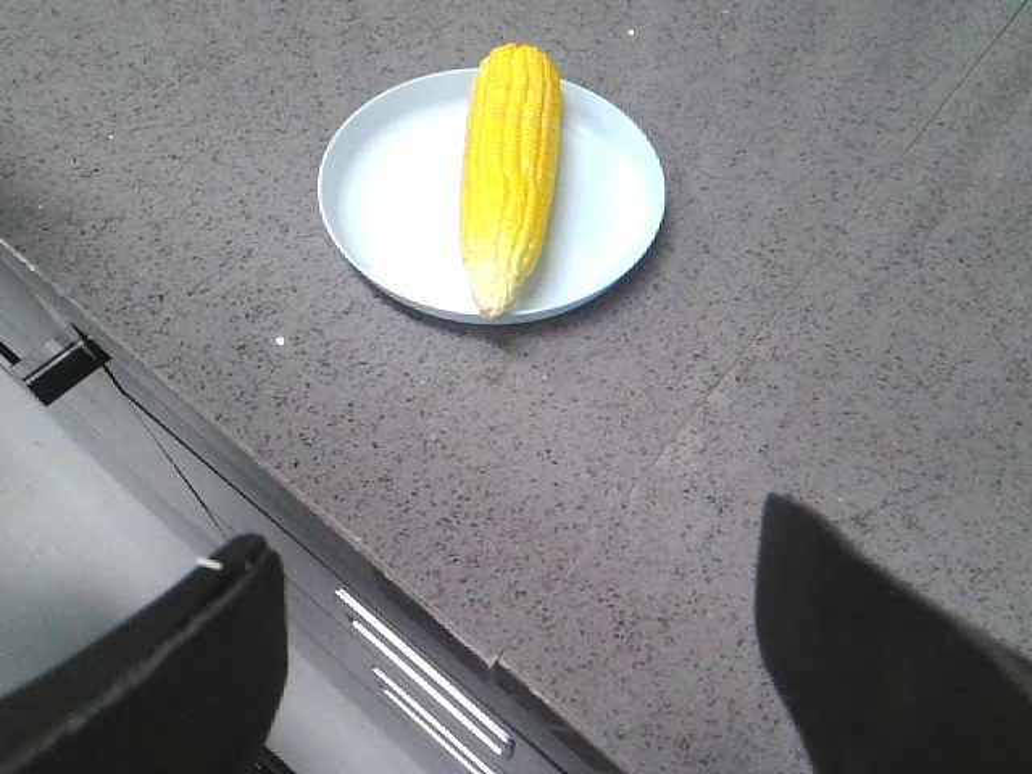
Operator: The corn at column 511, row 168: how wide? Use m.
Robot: About 0.049 meters
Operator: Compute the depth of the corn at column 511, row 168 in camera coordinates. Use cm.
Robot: About 38.7 centimeters
